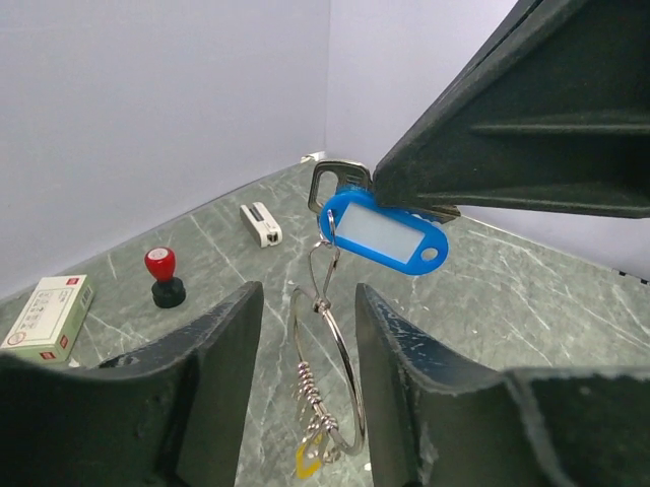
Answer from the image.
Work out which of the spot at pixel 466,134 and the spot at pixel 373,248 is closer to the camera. The spot at pixel 466,134
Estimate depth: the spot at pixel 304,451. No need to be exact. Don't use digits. Thirty-six centimetres
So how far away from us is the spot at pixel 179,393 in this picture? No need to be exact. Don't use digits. Seven centimetres
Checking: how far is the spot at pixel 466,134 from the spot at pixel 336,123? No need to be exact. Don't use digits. Eighty-one centimetres
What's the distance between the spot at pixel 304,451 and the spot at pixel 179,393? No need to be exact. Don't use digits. Thirty-three centimetres
